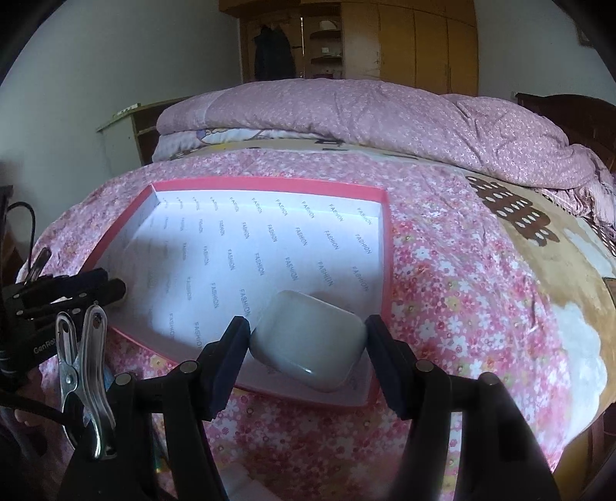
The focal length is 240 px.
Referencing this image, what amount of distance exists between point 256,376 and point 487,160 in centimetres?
62.5

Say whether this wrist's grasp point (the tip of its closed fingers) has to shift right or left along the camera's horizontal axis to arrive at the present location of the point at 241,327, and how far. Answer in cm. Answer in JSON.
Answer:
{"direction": "left", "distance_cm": 3.1}

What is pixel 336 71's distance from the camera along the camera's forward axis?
85.91 inches

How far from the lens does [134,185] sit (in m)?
0.38

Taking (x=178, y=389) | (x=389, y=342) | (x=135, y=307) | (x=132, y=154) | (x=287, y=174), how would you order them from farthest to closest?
(x=132, y=154) → (x=287, y=174) → (x=135, y=307) → (x=389, y=342) → (x=178, y=389)

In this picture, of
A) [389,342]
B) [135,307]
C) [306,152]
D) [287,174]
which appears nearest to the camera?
[389,342]

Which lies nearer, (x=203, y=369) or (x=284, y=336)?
(x=203, y=369)

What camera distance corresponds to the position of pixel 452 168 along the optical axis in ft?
1.25

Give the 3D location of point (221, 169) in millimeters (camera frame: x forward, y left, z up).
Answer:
(392, 159, 164)

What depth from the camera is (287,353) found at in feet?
0.33

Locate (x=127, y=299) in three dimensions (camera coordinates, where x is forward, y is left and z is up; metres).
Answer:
(0.170, 0.167, -0.036)

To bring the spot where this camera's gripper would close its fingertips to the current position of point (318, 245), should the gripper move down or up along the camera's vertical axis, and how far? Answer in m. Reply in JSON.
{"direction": "up", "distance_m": 0.049}

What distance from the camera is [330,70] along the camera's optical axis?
2212 millimetres

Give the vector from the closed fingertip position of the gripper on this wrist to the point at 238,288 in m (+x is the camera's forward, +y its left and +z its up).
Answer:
(0.046, 0.055, 0.015)

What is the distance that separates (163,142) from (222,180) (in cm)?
80.1

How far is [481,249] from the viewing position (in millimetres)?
191

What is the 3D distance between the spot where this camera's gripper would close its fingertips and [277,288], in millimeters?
53

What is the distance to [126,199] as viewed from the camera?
315mm

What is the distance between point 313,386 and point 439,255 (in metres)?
0.14

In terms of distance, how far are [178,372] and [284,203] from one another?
0.625 feet

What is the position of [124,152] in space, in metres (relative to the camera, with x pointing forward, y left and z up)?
(1.026, 1.142, 0.667)

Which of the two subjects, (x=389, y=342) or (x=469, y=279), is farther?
(x=469, y=279)

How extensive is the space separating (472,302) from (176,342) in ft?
0.69

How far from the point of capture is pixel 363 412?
115 mm

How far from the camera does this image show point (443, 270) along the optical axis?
0.15 m

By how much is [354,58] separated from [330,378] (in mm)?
2898

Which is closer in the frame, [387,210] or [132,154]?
[387,210]
